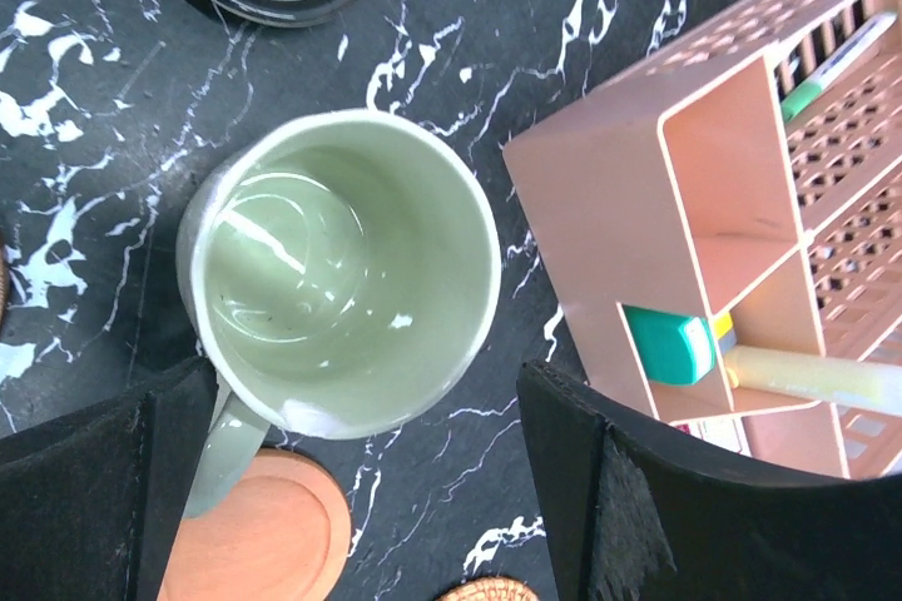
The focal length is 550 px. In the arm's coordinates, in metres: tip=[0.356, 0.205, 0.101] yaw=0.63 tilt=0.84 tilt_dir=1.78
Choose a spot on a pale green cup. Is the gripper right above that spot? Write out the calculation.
Pale green cup: pixel (341, 263)
Spot straight below the gripper: (302, 334)
Error right in the picture ≈ 0.017 m
Error up in the picture ≈ 0.026 m
Picture right, in the arm's axes = (cos(yaw), sin(yaw)) = (cos(0.63), sin(0.63)) = (0.808, 0.589)
Picture up, in the arm's axes = (-sin(yaw), cos(yaw)) = (-0.589, 0.808)
Move = error right × picture right + error up × picture up = 0.017 × (0.808, 0.589) + 0.026 × (-0.589, 0.808) = (-0.002, 0.031) m
New position = tip + move = (0.356, 0.205) + (-0.002, 0.031) = (0.354, 0.236) m
Distance to move = √((-0.002)² + 0.031²) = 0.031 m
Lined up (within 0.02 m)? 0.031 ≥ 0.02, so no
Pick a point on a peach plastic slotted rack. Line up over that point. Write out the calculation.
Peach plastic slotted rack: pixel (705, 209)
Spot straight below the gripper: (302, 334)
Error right in the picture ≈ 0.191 m
Error up in the picture ≈ 0.048 m
Picture right, in the arm's axes = (cos(yaw), sin(yaw)) = (cos(0.63), sin(0.63)) = (0.808, 0.589)
Picture up, in the arm's axes = (-sin(yaw), cos(yaw)) = (-0.589, 0.808)
Move = error right × picture right + error up × picture up = 0.191 × (0.808, 0.589) + 0.048 × (-0.589, 0.808) = (0.126, 0.151) m
New position = tip + move = (0.356, 0.205) + (0.126, 0.151) = (0.482, 0.356) m
Distance to move = √(0.126² + 0.151²) = 0.197 m
Lined up before moving (within 0.02 m)? 0.197 ≥ 0.02, so no
